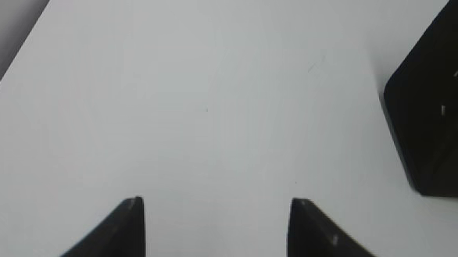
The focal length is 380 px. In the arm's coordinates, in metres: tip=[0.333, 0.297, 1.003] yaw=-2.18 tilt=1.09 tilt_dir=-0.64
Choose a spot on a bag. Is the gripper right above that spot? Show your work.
Bag: at (426, 120)
Going straight down, the gripper lands: below the picture
Gap right in the picture ≈ 0.204 m
Gap up in the picture ≈ 0.188 m
Picture right, in the arm's axes = (cos(yaw), sin(yaw)) = (cos(-2.18), sin(-2.18)) = (-0.572, -0.820)
Picture up, in the arm's axes = (-sin(yaw), cos(yaw)) = (0.820, -0.572)
Move = gap right × picture right + gap up × picture up = 0.204 × (-0.572, -0.820) + 0.188 × (0.820, -0.572) = (0.037, -0.275) m
Target = tip + move = (0.333, 0.297) + (0.037, -0.275) = (0.370, 0.022) m
Length of the move = √(0.037² + (-0.275)²) = 0.277 m
Lined up (within 0.02 m)? 0.277 ≥ 0.02, so no
